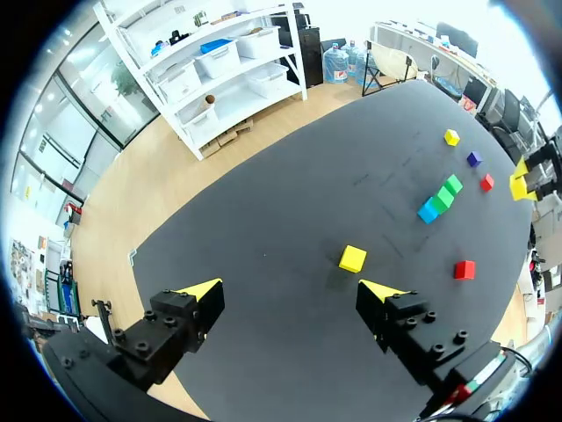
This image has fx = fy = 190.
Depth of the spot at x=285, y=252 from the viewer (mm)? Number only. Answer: 292
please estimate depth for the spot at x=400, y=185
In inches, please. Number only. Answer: 12.0
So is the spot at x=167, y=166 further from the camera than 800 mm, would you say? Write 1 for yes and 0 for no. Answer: 1
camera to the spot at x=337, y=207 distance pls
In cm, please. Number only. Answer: 30.8
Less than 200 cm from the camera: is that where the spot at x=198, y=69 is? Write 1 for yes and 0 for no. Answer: 1
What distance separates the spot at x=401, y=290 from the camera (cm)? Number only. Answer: 23.7
